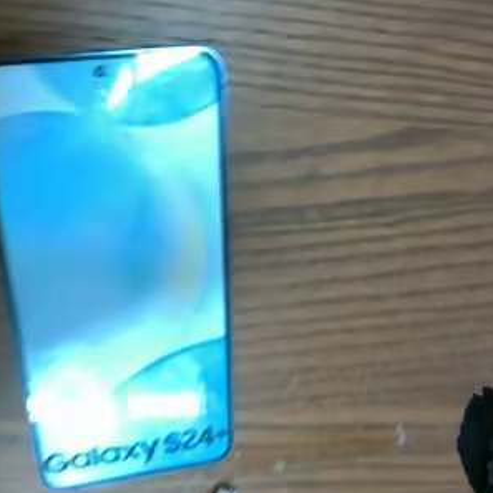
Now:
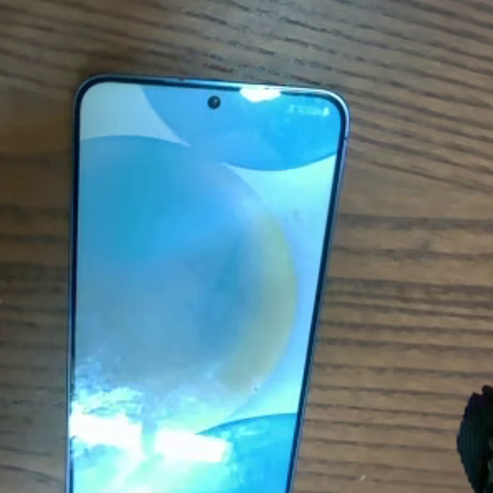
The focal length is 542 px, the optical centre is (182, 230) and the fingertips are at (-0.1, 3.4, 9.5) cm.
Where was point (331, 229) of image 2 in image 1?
[226, 171]
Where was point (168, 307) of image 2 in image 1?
[96, 262]
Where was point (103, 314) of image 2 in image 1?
[40, 283]
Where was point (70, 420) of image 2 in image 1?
[25, 382]
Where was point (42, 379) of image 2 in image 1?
out of view
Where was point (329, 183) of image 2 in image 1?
[216, 129]
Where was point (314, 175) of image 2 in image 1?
[202, 123]
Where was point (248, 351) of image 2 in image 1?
[172, 291]
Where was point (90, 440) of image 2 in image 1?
[47, 396]
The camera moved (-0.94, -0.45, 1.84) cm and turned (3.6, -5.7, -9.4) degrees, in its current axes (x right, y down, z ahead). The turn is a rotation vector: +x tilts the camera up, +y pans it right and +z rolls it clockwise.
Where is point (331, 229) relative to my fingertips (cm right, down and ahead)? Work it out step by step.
Match in image 1: (226, 171)
Lens distortion: small
Without the rotation = (226, 171) rotated by (-3.6, 5.7, 9.4) degrees = (287, 217)
Shift in x = 287 − 331 = -44 px
Pixels from centre = 287 − 182 = 105 px
Depth = (focal length × move right − pixels from centre × move ahead) ÷ shift = (542 × (-0.94) − 105 × 1.84) ÷ (-44) = (-509.48 − 193.2) ÷ (-44) = -702.68 ÷ (-44) = 16.0 cm
Right of the camera = (x − centre x) × depth ÷ focal length = (331 − 182) × 16.0 ÷ 542 = 4.4 cm
Down from the camera = (y − centre y) × depth ÷ focal length = (229 − 230) × 16.0 ÷ 542 = 0.0 cm
Offset = (right, down, depth) − fingertips = (4.4, 0.0, 16.0) − (-0.1, 3.4, 9.5) = (4.5, -3.4, 6.5) cm
Is that point where the fingertips would close? no
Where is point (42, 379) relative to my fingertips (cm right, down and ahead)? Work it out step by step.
Match in image 1: out of view, so can't triangulate
Estimated depth ≈ 17.5 cm
Right of the camera = (x − centre x) × depth ÷ focal length = (42 − 182) × 17.5 ÷ 542 = -4.5 cm
Down from the camera = (y − centre y) × depth ÷ focal length = (379 − 230) × 17.5 ÷ 542 = 4.8 cm
Offset = (right, down, depth) − fingertips = (-4.5, 4.8, 17.5) − (-0.1, 3.4, 9.5) = (-4.4, 1.4, 8.0) cm
Is that point where the fingertips would close? no
